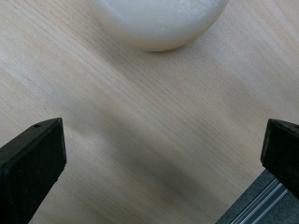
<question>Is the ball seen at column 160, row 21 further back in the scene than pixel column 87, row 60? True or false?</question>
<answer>false</answer>
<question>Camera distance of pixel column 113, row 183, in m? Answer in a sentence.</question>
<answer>Pixel column 113, row 183 appears at a camera distance of 0.125 metres.</answer>
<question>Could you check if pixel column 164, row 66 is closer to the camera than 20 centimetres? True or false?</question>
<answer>true</answer>
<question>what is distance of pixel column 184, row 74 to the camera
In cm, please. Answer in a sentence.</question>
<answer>Seen from the camera, pixel column 184, row 74 lies at a depth of 11.8 centimetres.</answer>
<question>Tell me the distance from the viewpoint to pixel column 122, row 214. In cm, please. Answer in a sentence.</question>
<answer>The distance between the lens and pixel column 122, row 214 is 12.9 centimetres.</answer>
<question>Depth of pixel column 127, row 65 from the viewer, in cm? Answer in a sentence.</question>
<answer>The estimated depth of pixel column 127, row 65 from the camera is 11.5 centimetres.</answer>
